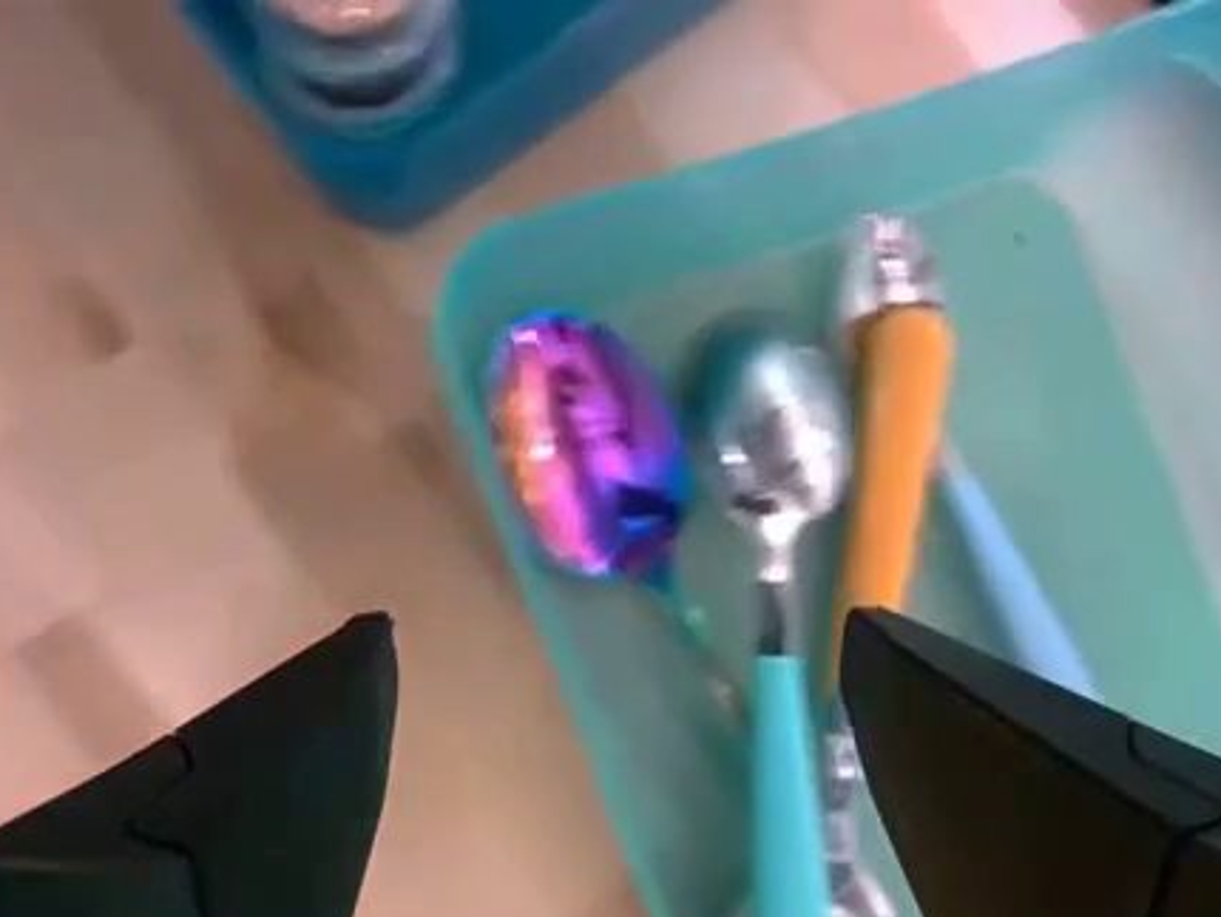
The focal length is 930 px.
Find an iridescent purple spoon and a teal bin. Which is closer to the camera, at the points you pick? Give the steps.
Iridescent purple spoon: at (580, 449), depth ~ 19.3 cm
Teal bin: at (1185, 342), depth ~ 24.3 cm
Comparison: 19.3 < 24.3
Closer to the camera: iridescent purple spoon
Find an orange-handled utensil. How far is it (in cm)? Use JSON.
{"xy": [893, 430], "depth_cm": 21.9}
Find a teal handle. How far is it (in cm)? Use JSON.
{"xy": [787, 824], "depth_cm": 19.6}
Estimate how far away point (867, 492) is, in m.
0.22
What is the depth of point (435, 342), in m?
0.22
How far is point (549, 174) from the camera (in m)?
0.23
